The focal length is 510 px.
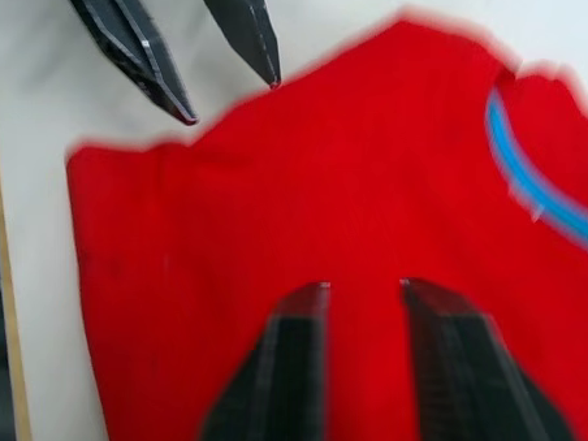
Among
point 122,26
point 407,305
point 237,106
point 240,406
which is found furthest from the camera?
point 237,106

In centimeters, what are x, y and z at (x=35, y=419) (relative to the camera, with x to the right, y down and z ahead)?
(-7.3, 5.7, 14.8)

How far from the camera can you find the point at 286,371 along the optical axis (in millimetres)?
67

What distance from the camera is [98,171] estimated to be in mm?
197

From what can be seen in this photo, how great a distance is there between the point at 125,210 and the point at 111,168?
20 mm

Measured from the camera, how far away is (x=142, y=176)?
0.656 feet

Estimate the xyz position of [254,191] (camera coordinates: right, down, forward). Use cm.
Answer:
(-1.5, -1.1, 19.5)

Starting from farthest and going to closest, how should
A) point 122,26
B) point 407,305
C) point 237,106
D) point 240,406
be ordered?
point 237,106, point 122,26, point 407,305, point 240,406

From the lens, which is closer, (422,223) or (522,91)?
(422,223)

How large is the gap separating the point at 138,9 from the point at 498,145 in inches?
5.98

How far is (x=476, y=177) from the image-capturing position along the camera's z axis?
0.679ft

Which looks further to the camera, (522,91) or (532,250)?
(522,91)

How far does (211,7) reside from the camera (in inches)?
8.57

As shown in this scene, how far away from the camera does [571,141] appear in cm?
22.0

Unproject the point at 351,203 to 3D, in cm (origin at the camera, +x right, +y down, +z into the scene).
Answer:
(2.2, -0.6, 19.4)

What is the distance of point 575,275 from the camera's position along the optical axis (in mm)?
179

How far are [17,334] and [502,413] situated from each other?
0.154 meters

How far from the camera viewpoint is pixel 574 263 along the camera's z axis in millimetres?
183

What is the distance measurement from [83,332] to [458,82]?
0.188 m

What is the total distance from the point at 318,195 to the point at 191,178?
0.159ft

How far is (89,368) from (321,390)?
0.117 meters

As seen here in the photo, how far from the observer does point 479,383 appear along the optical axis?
0.062 m
